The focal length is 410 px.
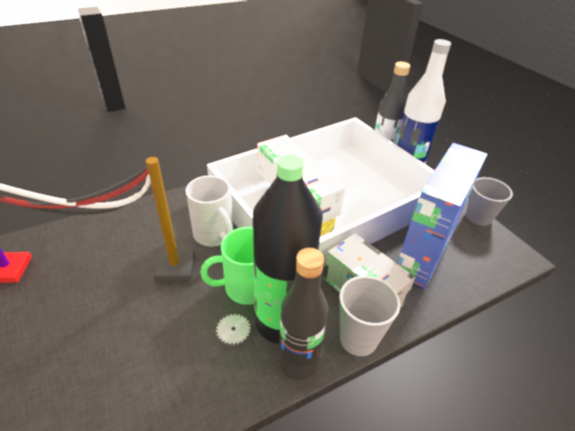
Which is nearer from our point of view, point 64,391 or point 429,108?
point 64,391

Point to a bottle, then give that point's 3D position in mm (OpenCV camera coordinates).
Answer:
(424, 107), at (281, -222, 839)

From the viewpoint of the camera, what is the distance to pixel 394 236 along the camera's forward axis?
0.818 meters

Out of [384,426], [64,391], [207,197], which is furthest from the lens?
[384,426]

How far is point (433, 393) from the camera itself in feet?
4.708

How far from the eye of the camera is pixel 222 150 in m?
2.503

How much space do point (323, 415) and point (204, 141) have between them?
1773 mm

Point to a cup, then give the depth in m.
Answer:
(367, 307), 0.638 m

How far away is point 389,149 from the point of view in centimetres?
93.9

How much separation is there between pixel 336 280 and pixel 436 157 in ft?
6.795

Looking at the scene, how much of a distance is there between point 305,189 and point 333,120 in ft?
8.037

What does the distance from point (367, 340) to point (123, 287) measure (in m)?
0.416

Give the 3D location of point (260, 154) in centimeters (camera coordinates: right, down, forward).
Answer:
(-5.5, -12.5, 84.4)

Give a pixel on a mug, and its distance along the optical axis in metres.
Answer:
[233, 270], 0.634 metres

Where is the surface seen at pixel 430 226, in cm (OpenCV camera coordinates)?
(22.3, 1.8, 63.8)

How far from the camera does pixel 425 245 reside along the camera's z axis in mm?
665

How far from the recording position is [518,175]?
2.429 m

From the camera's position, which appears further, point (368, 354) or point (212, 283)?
point (212, 283)

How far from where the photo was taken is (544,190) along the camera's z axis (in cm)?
232.8

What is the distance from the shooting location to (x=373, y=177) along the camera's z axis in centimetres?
95.7
